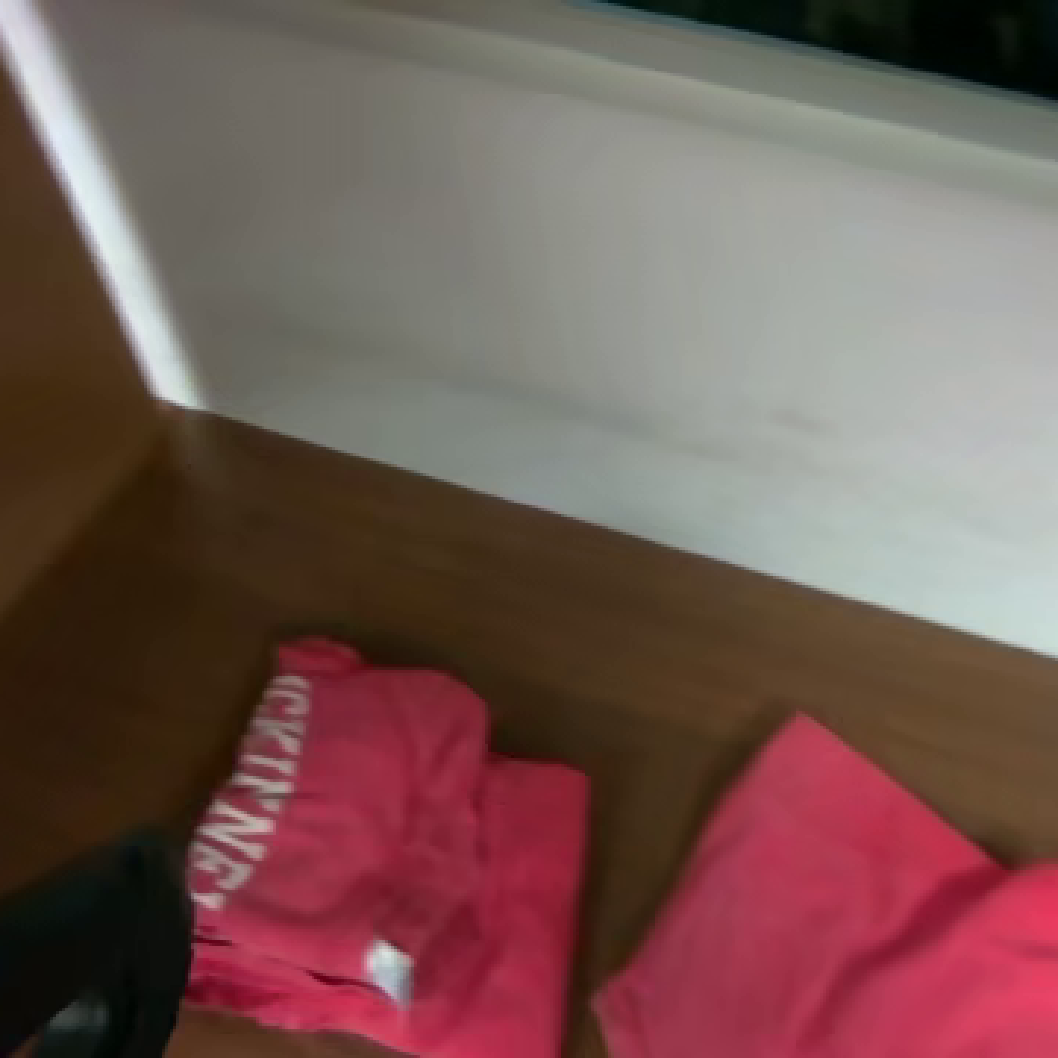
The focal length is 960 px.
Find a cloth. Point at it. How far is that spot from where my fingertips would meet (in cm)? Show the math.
Where the fingertips would meet: pixel (648, 868), depth ≈ 9.5 cm
Cloth: pixel (383, 862), depth ≈ 56.0 cm
Ahead = object depth − fingertip depth = 56.0 − 9.5 = 46.5 cm
Right of the fingertips ≈ -16.1 cm
Down from the fingertips ≈ 16.2 cm
Total distance = √(ahead² + right² + down²) = √(46.5² + (-16.1)² + 16.2²) = 51.8 cm
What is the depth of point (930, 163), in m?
0.49
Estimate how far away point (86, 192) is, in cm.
66.7
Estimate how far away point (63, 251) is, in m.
0.67
